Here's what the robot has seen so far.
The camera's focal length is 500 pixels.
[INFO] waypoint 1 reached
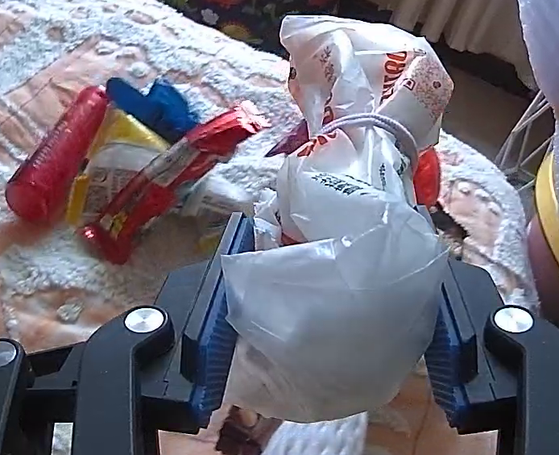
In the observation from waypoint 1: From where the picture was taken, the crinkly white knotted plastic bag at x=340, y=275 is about 0.081 m away.
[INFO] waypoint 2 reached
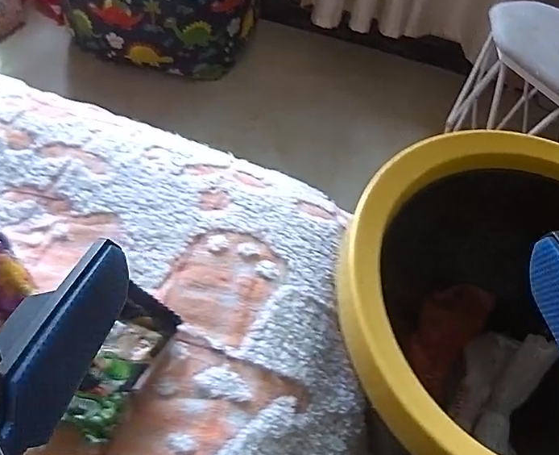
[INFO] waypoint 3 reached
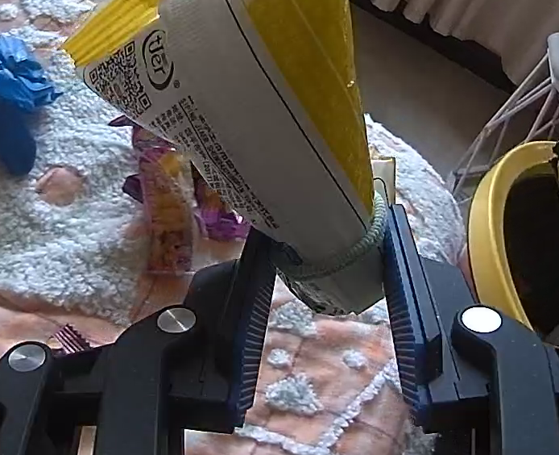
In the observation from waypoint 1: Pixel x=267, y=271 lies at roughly 0.087 m from the camera.
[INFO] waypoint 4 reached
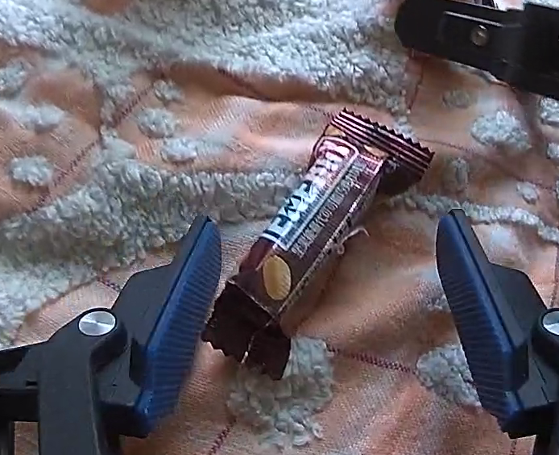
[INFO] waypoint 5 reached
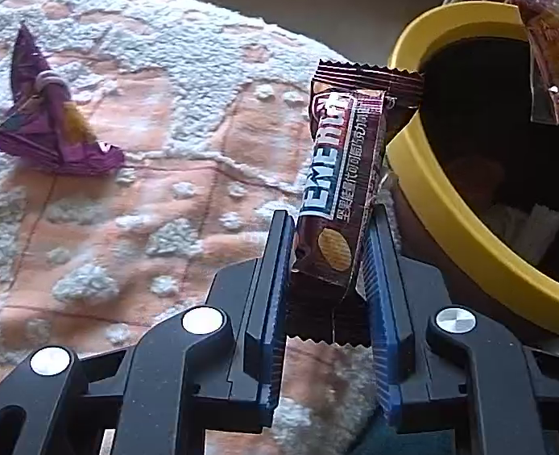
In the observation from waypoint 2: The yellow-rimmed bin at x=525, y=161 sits 0.328 m from the camera.
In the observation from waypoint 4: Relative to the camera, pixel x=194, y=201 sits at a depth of 0.130 m.
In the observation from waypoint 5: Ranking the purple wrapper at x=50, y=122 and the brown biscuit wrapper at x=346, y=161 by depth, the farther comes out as the purple wrapper.
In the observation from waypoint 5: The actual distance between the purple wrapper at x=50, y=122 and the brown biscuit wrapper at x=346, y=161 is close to 0.154 m.
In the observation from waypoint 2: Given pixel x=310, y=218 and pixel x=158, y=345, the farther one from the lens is pixel x=310, y=218.
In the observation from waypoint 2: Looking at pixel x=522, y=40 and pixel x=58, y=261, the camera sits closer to pixel x=58, y=261.
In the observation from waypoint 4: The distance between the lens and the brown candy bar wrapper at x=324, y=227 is 0.117 m.
